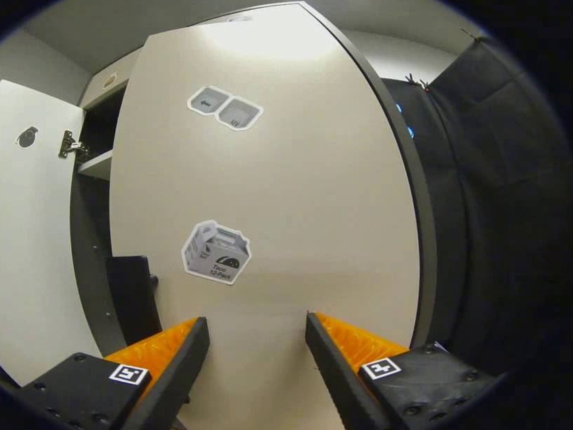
- Estimate the distance that separates the spot at pixel (319, 158) and the spot at pixel (330, 177). Answer in centimetres.
- Approximately 1.9 cm.
- Is the spot at pixel (84, 316) more remote from the camera than the spot at pixel (367, 360)?
- Yes
- Can you tell if the spot at pixel (377, 317) is more than 7 cm away from the camera?
- Yes
